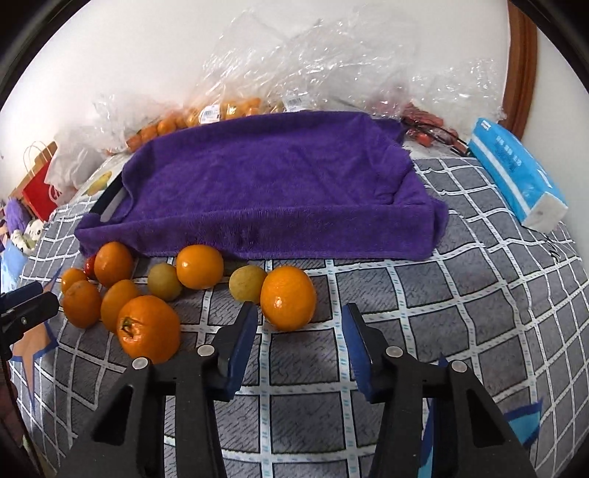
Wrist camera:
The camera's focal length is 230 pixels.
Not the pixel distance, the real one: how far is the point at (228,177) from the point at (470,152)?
about 34.2 centimeters

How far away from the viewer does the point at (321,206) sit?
about 13.7 centimeters

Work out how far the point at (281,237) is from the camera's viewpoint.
about 14.8 centimeters

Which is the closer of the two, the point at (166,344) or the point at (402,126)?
the point at (166,344)

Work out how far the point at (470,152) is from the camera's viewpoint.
about 24.6 centimeters

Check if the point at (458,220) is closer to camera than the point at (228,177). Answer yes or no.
yes

